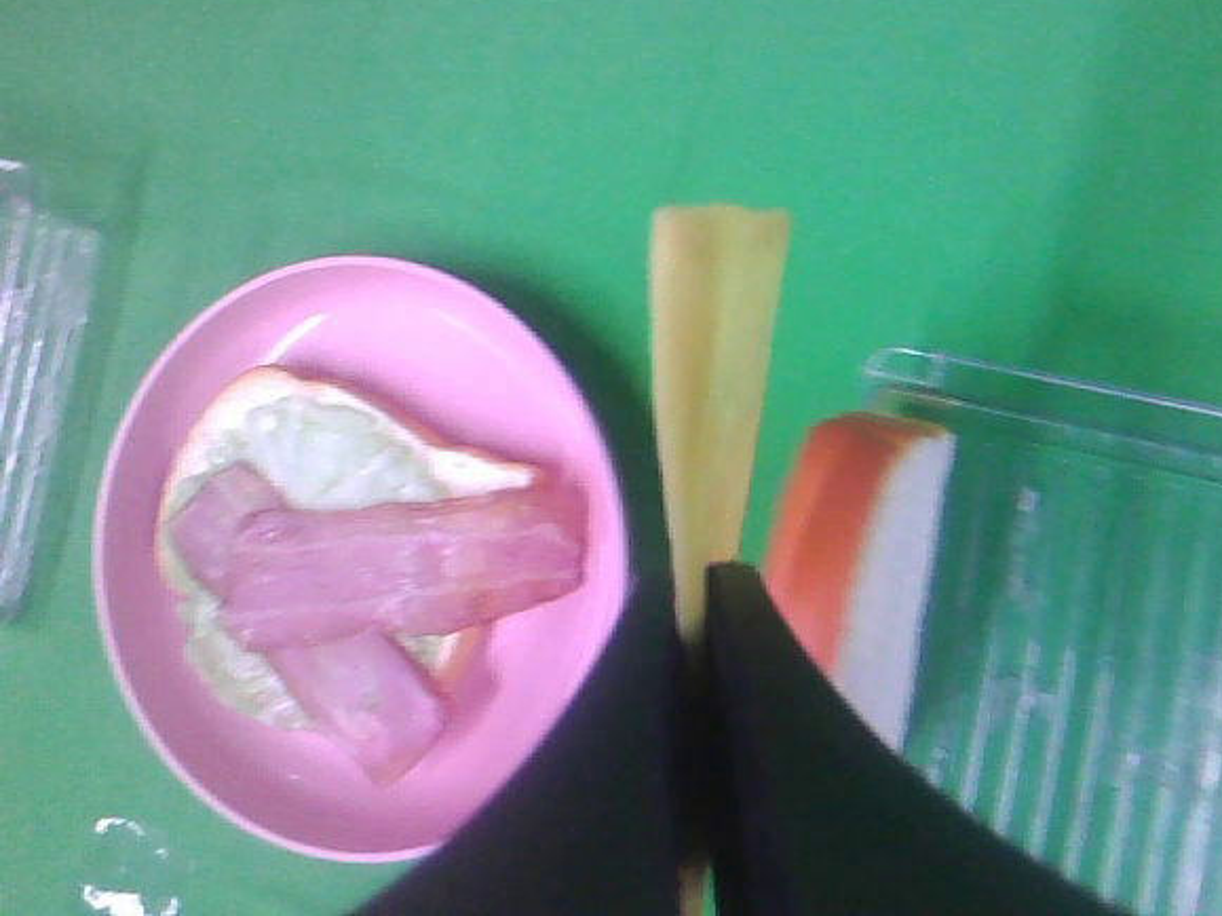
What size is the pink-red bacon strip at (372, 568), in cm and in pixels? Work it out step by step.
Physical size ≈ 12.6 cm
Edges: (229, 582), (580, 550)
Size in the image = √((580 - 229)² + (582 - 550)²) = 352 px
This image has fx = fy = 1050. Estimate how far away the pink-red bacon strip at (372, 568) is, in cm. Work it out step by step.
Depth = focal length × physical size / size in the image = 1050 × 12.6 / 352 = 37.6 cm
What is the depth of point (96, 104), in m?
0.455
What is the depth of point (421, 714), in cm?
35.5
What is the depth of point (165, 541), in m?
0.392
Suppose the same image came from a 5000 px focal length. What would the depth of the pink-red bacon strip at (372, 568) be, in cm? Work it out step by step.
Depth = focal length × physical size / size in the image = 5000 × 12.6 / 352 = 179.0 cm
